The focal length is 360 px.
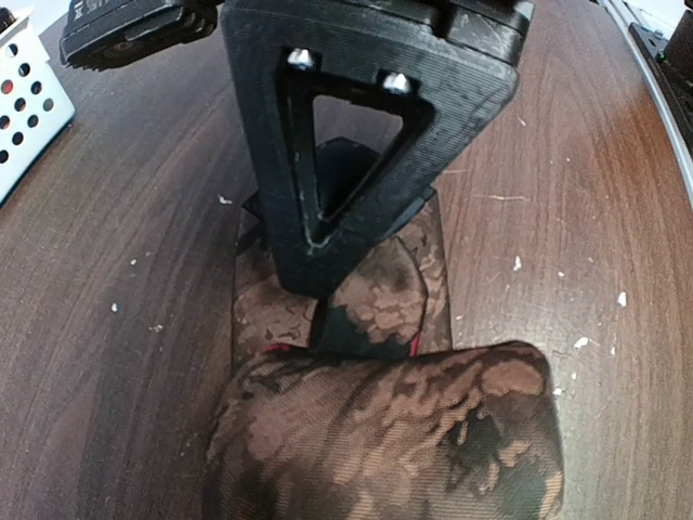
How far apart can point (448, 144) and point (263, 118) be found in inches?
1.71

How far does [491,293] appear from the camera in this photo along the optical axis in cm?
13.2

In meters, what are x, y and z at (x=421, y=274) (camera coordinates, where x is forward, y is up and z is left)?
(0.119, -0.001, -0.022)

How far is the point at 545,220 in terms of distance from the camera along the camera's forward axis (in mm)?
146

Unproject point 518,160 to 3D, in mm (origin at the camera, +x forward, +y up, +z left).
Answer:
(161, 54, -79)

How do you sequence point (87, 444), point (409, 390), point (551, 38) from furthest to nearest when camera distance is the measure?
point (551, 38)
point (87, 444)
point (409, 390)

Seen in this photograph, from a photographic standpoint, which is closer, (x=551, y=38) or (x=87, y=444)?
(x=87, y=444)

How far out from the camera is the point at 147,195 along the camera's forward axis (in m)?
0.155

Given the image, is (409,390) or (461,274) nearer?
(409,390)

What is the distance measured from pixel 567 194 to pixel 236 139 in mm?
165

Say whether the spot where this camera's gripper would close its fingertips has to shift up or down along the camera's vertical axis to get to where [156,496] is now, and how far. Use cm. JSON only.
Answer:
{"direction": "down", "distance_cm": 2.7}

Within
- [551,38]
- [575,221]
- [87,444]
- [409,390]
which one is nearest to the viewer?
[409,390]

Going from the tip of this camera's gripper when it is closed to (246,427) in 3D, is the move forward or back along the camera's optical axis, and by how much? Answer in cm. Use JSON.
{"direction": "back", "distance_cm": 2.8}

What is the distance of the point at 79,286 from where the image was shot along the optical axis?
134 mm

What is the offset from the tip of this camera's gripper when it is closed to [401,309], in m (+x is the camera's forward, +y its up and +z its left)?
(0.018, 0.041, -0.013)

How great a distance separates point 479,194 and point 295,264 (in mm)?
92

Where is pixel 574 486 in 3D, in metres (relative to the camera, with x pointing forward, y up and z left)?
(0.098, -0.077, -0.078)

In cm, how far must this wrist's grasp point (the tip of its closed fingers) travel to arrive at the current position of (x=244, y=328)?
5.9

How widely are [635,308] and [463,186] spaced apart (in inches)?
3.75

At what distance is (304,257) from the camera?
10.0 cm

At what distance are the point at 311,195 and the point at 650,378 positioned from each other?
0.494 feet

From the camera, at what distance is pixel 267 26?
6.3 centimetres

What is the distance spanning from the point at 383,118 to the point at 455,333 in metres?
0.112

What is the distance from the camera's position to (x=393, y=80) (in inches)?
2.81

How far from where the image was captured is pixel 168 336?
0.411ft

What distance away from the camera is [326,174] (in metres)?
0.109

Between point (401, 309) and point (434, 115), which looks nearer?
point (434, 115)
